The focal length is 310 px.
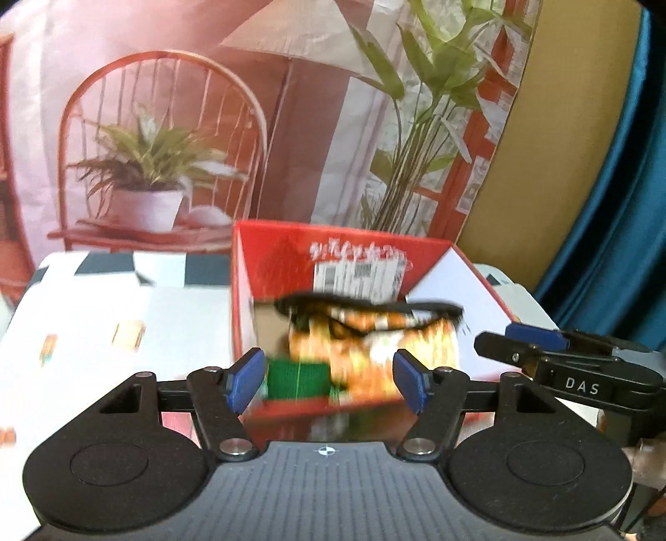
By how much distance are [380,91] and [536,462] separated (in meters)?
0.57

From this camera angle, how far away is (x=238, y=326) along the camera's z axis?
0.21m

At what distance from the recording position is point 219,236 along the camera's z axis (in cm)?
57.8

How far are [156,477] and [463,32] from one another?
0.70 metres

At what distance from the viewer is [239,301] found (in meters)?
0.23

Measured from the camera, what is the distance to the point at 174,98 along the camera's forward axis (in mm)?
390

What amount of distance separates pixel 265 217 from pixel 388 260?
0.954ft

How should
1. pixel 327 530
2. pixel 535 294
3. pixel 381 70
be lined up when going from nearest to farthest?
pixel 327 530 < pixel 381 70 < pixel 535 294

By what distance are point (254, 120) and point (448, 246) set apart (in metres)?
0.37

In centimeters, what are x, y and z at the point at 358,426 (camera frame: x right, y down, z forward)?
(2.1, 10.7, 21.2)

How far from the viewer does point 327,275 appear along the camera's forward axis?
402 millimetres

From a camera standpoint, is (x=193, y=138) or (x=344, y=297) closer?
(x=344, y=297)

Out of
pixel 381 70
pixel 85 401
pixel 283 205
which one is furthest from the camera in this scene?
pixel 283 205

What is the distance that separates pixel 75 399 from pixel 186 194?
0.39 m

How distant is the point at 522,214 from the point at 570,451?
781 millimetres

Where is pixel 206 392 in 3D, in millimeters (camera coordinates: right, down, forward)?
(-37, 33, 83)

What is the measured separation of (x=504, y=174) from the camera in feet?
2.08

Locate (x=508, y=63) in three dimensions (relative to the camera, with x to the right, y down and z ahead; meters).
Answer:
(0.384, -0.471, 0.464)

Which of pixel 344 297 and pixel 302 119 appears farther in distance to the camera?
pixel 302 119

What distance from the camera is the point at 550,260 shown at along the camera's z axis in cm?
67.7

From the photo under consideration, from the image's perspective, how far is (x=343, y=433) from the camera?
0.21 metres

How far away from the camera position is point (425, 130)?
1.774 ft

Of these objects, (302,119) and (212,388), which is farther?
(302,119)
